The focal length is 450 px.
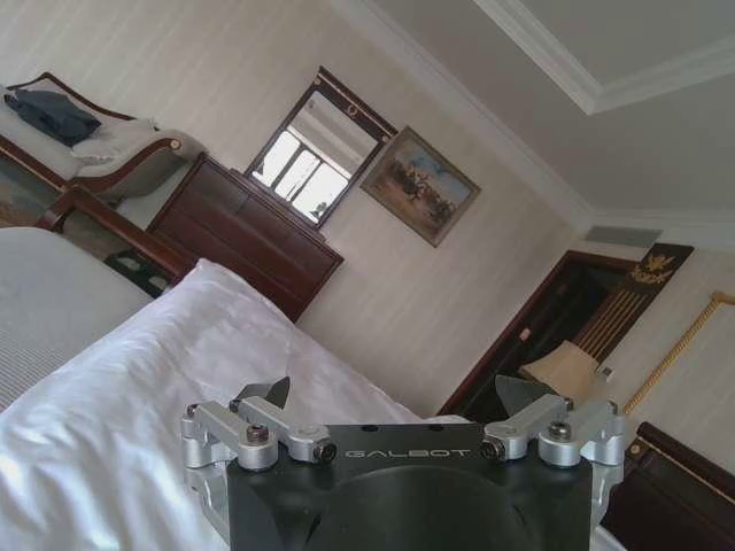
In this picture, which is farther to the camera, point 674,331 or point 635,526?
point 674,331

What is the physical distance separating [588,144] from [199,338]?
2949mm

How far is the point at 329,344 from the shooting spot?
3727 millimetres

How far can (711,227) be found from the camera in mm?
2758

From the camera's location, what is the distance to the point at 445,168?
363.4 cm

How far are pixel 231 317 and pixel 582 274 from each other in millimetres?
3315

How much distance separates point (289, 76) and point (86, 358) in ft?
9.926

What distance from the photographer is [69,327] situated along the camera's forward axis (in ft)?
3.341

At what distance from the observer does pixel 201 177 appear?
9.521ft

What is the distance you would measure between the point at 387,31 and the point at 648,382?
2.948 metres

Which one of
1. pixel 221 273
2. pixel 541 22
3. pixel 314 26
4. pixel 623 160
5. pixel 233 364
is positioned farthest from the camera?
pixel 314 26

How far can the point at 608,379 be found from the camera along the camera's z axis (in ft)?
8.794

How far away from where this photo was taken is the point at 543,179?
3782 mm

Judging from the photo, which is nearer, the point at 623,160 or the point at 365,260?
the point at 623,160

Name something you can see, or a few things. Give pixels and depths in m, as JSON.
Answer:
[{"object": "white sheet", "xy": [151, 390], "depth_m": 0.694}]

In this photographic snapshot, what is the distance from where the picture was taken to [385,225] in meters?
3.647

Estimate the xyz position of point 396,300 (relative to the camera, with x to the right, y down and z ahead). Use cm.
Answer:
(22.5, 15.1, 376.6)

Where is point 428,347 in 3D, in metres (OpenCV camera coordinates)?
(0.507, 0.559, 3.881)
